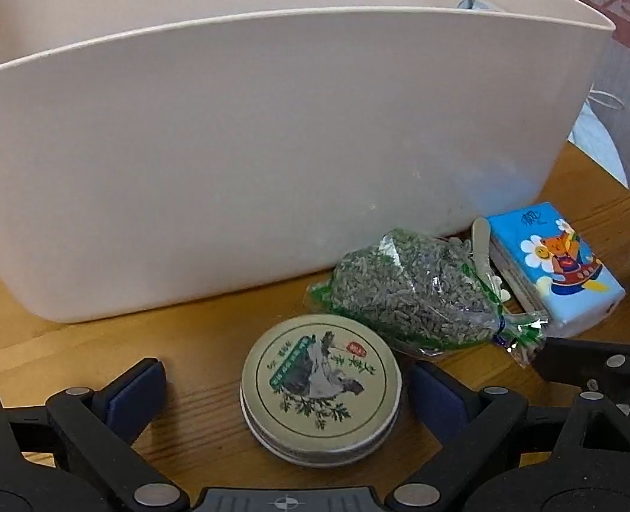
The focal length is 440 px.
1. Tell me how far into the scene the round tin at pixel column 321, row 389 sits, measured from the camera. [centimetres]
13.3
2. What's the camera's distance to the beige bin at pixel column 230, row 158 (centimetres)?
12.2
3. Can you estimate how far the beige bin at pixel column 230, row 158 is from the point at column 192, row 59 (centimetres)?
3.5
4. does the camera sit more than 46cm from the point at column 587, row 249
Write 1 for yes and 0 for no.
0
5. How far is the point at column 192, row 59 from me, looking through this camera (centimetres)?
9.3
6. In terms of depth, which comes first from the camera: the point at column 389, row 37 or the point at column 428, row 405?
point at column 389, row 37
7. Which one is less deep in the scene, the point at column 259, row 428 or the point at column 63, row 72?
point at column 63, row 72
